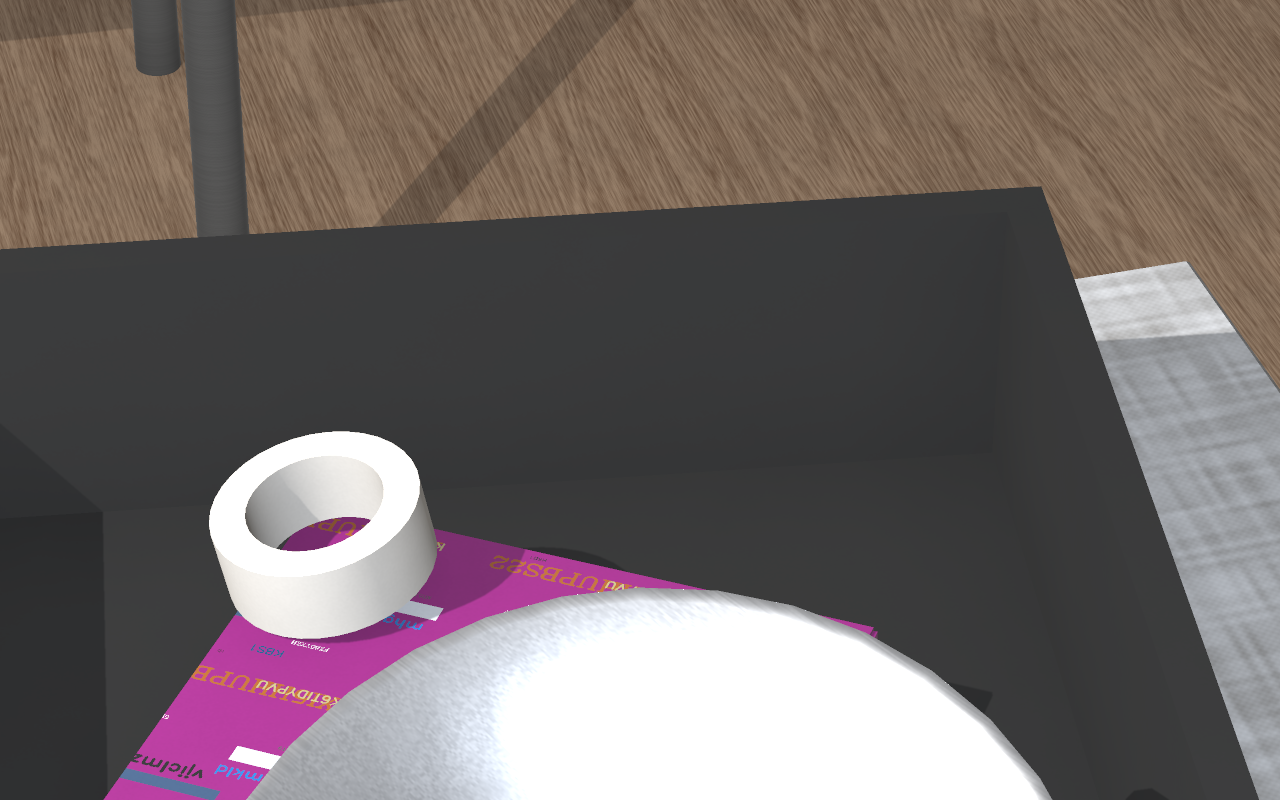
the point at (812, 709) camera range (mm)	834
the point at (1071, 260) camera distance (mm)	2464
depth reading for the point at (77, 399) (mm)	1021
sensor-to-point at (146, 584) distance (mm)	1018
